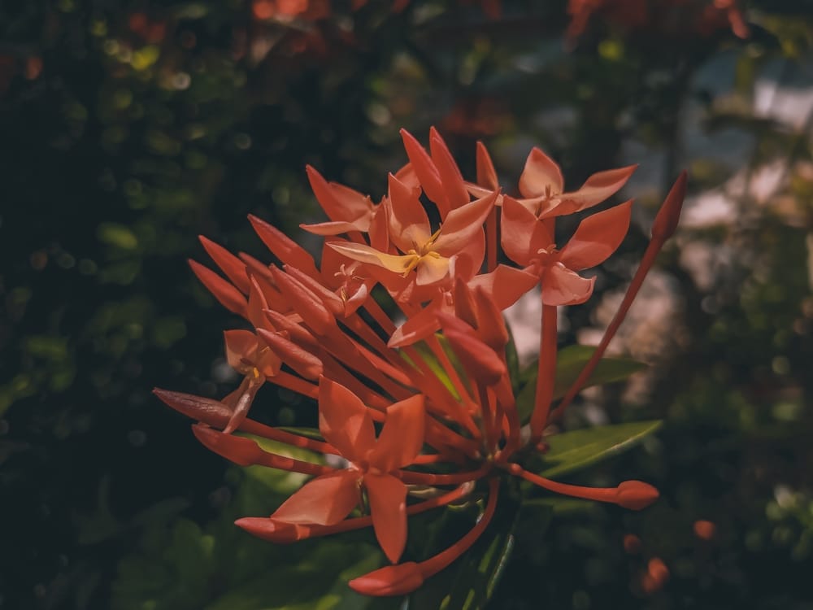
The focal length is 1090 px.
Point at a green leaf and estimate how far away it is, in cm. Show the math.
Location: (591, 446)
Edges: (534, 465), (661, 423)
Apparent size = √((661 - 534)² + (465 - 423)²) = 134 px
True size ≈ 2.4 cm
Distance from the camera = focal length · true size / apparent size = 1090 · 2.4 / 134 = 19.5 cm
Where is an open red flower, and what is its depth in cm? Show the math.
Location: (362, 467)
Edges: (337, 522), (391, 405)
Apparent size = √((391 - 337)² + (522 - 405)²) = 129 px
True size ≈ 1.9 cm
Distance from the camera = focal length · true size / apparent size = 1090 · 1.9 / 129 = 16.1 cm
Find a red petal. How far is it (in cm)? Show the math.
Location: (592, 191)
Edges: (540, 217), (637, 166)
Apparent size = √((637 - 540)² + (217 - 166)²) = 110 px
True size ≈ 1.8 cm
Distance from the camera = focal length · true size / apparent size = 1090 · 1.8 / 110 = 17.8 cm
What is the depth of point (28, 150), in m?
0.258
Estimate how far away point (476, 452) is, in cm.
19.0
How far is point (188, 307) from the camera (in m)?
0.265
